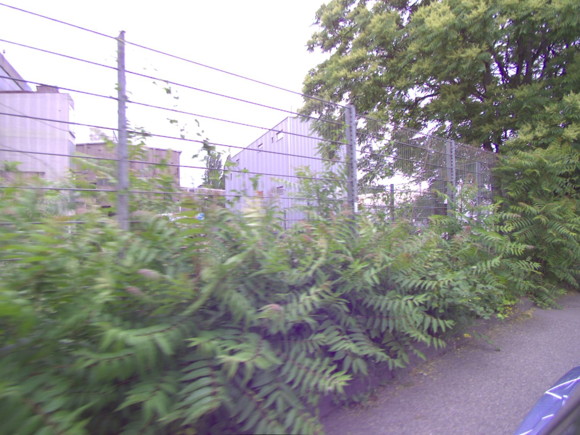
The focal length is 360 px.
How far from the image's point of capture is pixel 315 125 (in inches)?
143

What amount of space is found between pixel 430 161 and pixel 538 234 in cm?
382

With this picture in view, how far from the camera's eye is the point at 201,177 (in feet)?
9.07

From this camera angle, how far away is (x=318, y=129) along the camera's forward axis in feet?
12.2

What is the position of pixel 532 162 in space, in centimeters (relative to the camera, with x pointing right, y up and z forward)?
(425, 93, 660)

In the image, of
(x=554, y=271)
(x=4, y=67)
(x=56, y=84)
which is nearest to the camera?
(x=4, y=67)

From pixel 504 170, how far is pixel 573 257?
212cm

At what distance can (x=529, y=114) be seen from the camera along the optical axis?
8007mm

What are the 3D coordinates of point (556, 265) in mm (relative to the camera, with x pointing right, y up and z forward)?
(5036, -876, 7168)

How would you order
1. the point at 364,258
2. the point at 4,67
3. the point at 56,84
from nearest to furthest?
the point at 4,67 < the point at 56,84 < the point at 364,258

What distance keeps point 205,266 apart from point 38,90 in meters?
5.52

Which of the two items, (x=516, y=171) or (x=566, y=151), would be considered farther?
(x=516, y=171)

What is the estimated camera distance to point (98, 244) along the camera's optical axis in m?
2.12

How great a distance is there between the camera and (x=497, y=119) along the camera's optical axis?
8.59 metres

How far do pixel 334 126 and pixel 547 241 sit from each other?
493 cm

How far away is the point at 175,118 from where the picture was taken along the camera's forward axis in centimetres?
265

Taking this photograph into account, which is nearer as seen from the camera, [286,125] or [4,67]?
[4,67]

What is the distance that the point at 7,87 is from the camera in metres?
1.89

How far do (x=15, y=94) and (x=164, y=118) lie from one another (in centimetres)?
98

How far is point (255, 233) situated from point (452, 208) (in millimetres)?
3287

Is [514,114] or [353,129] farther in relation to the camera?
[514,114]

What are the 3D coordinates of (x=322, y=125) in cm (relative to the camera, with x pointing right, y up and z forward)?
(32, 90, 370)

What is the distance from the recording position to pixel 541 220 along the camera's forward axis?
655 centimetres
